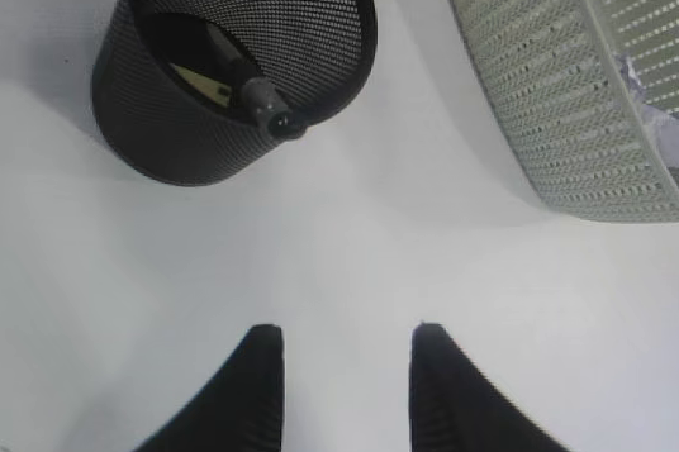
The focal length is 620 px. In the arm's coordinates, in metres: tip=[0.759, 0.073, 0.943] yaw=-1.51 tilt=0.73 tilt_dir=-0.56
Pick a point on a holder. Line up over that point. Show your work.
Holder: pixel (241, 46)
Where the gripper would land: (166, 349)
Error right in the image ≈ 0.017 m
Error up in the image ≈ 0.127 m
Image right, in the arm's axes = (cos(yaw), sin(yaw)) = (cos(-1.51), sin(-1.51)) = (0.061, -0.998)
Image up, in the arm's axes = (-sin(yaw), cos(yaw)) = (0.998, 0.061)
Move = error right · image right + error up · image up = 0.017 · (0.061, -0.998) + 0.127 · (0.998, 0.061) = (0.128, -0.009) m
Target = tip + move = (0.759, 0.073) + (0.128, -0.009) = (0.887, 0.064) m
Distance to move = √(0.128² + (-0.009)²) = 0.128 m
Lined up before the move (within 0.02 m)? 0.128 ≥ 0.02, so no
